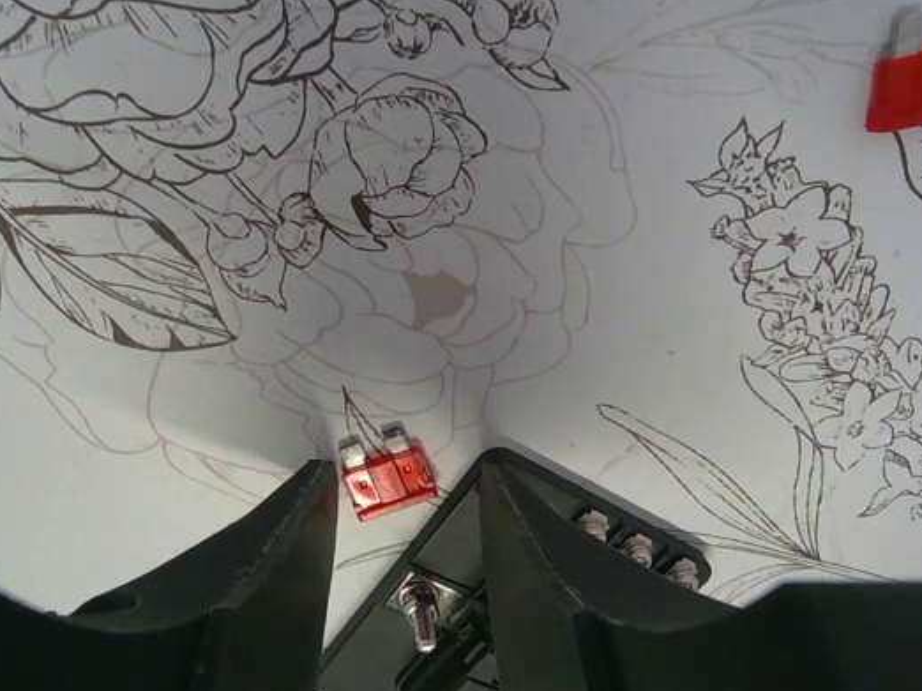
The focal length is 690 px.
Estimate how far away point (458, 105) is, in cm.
12.0
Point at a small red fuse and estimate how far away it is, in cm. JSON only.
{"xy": [389, 479], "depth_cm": 15.5}
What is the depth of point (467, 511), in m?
0.16
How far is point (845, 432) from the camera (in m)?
0.16
